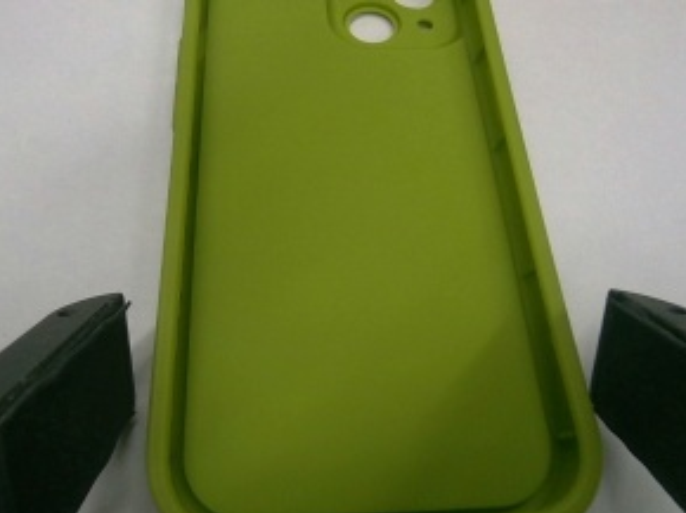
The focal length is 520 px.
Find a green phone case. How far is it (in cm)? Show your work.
Pixel: (374, 426)
Edges: (164, 280), (557, 280)
Span in the image = 557 − 164 = 393 px
Real span ≈ 7.5 cm
Distance from the camera = focal length × real span ÷ span in the image = 520 × 7.5 ÷ 393 = 9.9 cm
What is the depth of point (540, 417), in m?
0.094
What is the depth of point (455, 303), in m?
0.106
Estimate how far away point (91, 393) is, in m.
0.073
